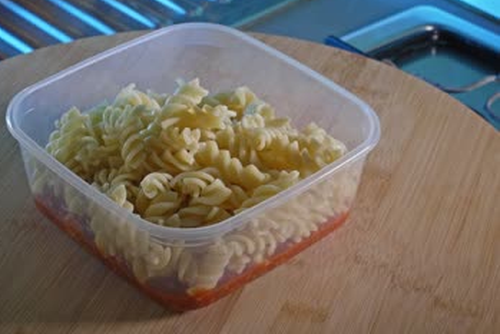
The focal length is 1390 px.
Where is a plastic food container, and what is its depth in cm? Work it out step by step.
Position in the image: (222, 241)
Edges: (25, 158), (363, 164)
Apparent size = sqrt((363 - 25)^2 + (164 - 158)^2) = 338 px
True size: about 17.0 cm
Depth = focal length * true size / apparent size = 1390 * 17.0 / 338 = 69.9 cm
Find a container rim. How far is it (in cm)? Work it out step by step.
Position in the image: (224, 224)
Edges: (9, 129), (376, 141)
Apparent size = sqrt((376 - 9)^2 + (141 - 129)^2) = 367 px
True size: about 17.2 cm
Depth = focal length * true size / apparent size = 1390 * 17.2 / 367 = 65.1 cm
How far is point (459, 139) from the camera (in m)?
0.769
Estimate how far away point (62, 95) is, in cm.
77.0
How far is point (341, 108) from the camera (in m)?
0.753
